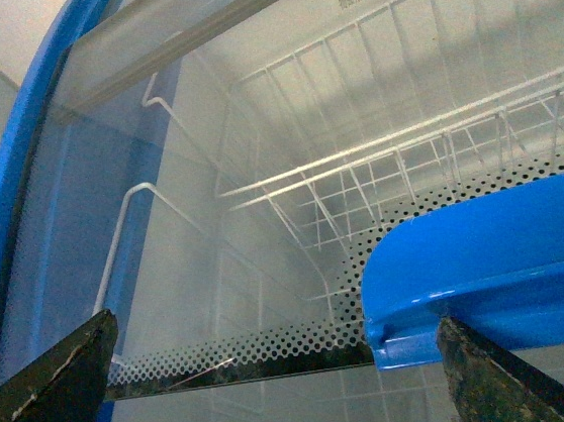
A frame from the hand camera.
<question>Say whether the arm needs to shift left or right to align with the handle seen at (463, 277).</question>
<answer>right</answer>
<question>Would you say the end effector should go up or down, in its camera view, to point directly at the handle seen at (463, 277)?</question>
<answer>up</answer>
